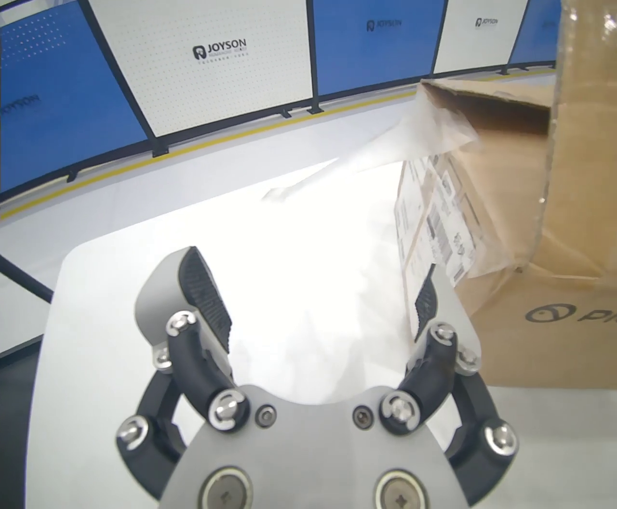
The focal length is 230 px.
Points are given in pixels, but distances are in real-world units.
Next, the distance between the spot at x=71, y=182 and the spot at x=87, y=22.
~1.09m.
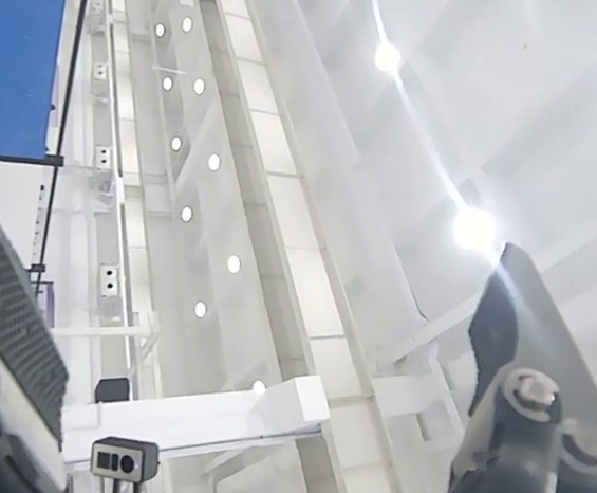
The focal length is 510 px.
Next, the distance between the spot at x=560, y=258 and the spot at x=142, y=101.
~7.05m.
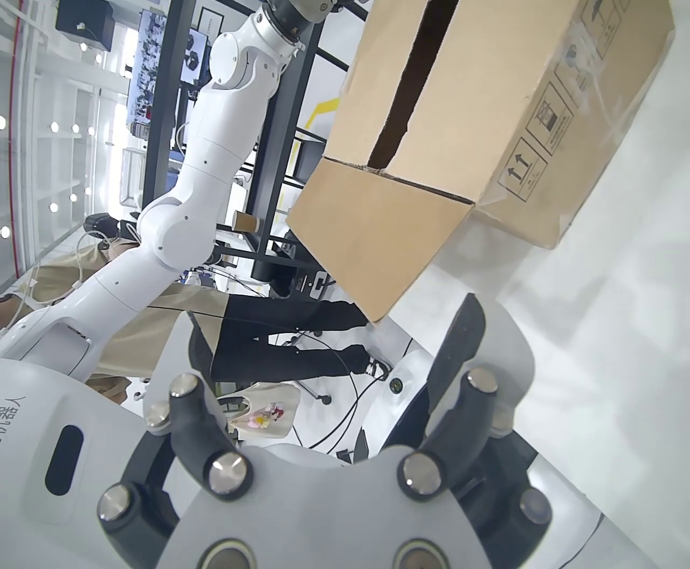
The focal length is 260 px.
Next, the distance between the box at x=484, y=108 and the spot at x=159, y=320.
~1.07m.
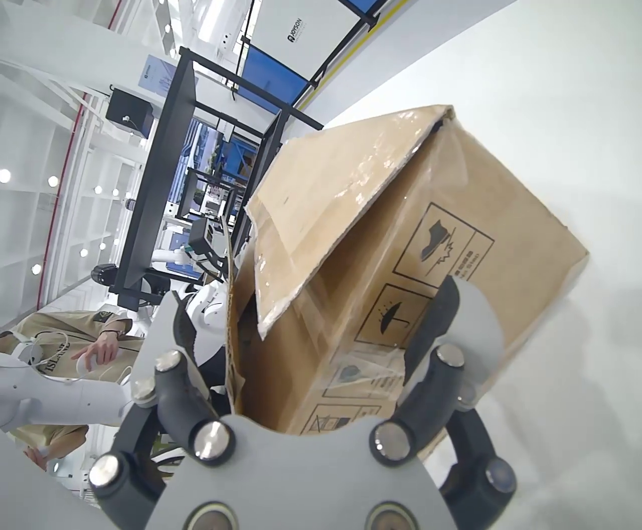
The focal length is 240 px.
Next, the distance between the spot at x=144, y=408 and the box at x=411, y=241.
~0.12m.
